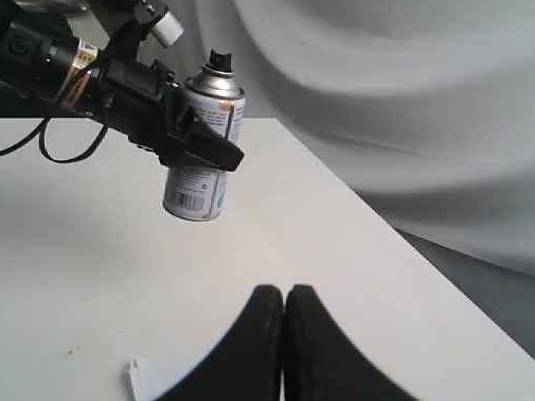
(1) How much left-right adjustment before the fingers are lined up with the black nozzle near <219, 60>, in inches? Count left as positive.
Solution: 2.0
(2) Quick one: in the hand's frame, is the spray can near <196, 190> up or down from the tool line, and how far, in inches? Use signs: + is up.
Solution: -3.7
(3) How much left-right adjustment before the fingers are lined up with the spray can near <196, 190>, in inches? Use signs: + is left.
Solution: 3.0
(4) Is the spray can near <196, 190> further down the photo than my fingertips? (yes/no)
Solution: No
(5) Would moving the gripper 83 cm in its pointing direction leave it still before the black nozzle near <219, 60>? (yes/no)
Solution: No
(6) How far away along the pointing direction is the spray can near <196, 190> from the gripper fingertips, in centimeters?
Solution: 38.6
